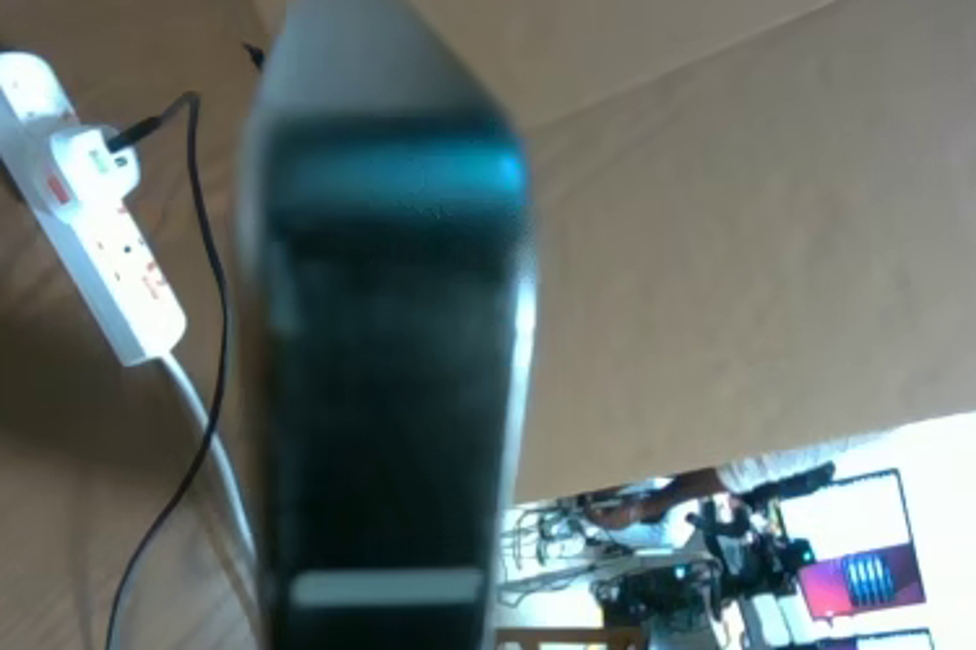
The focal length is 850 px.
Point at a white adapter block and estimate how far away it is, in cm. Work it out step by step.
Position in the image: (76, 180)
Edges: (6, 53), (176, 339)
Span in pixels = √((176 - 6)² + (339 - 53)²) = 333 px
True span ≈ 20.3 cm
Depth = focal length × true span / span in pixels = 850 × 20.3 / 333 = 51.8 cm
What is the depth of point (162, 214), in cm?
64.9
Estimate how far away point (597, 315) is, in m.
0.897
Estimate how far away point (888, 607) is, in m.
2.658
